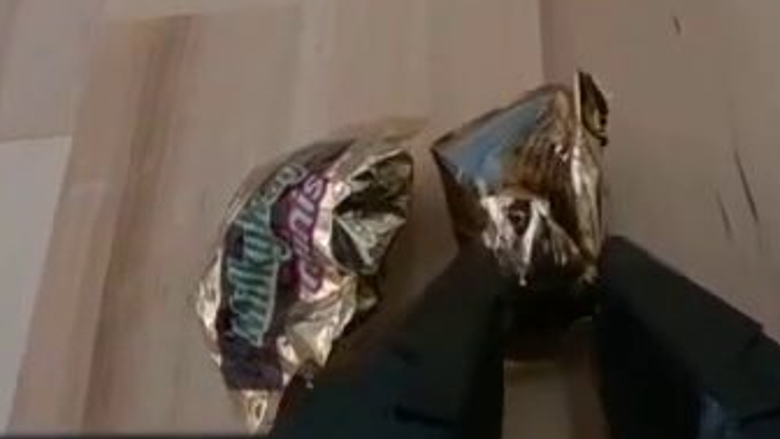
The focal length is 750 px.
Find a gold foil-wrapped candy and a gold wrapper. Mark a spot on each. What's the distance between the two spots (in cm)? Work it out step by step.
Gold foil-wrapped candy: at (521, 159), depth ≈ 10.0 cm
Gold wrapper: at (319, 207), depth ≈ 10.9 cm
Offset across the image ≈ 3.0 cm
Depth offset = 10.9 - 10.0 = 0.9 cm
Distance = sqrt(offset across the image^2 + depth offset^2) = sqrt(3.0^2 + 0.9^2) = 3.1 cm
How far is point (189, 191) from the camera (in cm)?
13.8
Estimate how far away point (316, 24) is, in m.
0.148
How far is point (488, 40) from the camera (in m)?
0.140
